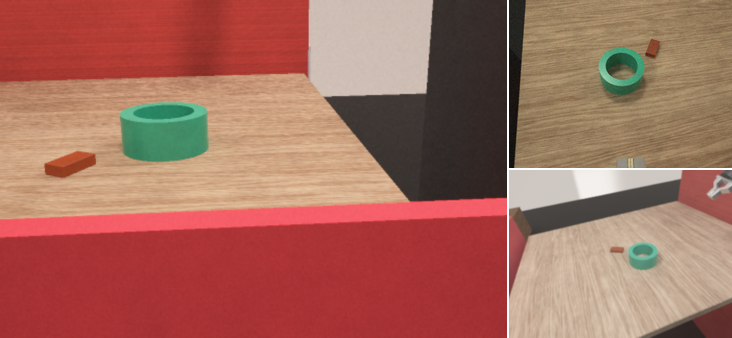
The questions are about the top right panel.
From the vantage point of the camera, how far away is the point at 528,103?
39.2cm

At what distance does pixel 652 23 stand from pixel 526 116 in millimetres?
437

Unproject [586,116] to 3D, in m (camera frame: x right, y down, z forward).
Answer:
(-0.078, 0.076, 0.379)

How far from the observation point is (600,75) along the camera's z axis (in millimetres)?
381

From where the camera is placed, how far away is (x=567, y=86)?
414 mm

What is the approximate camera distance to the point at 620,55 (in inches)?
16.50

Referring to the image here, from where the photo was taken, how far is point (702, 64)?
457mm

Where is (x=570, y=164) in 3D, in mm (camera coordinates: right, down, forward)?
(-102, 164, 332)

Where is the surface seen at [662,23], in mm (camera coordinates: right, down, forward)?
(133, -191, 528)

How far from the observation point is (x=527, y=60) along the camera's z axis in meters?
0.449

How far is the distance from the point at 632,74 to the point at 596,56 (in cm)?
11.3

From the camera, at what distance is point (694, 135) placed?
0.363 meters

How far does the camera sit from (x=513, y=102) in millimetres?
853

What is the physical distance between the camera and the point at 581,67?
44.2cm
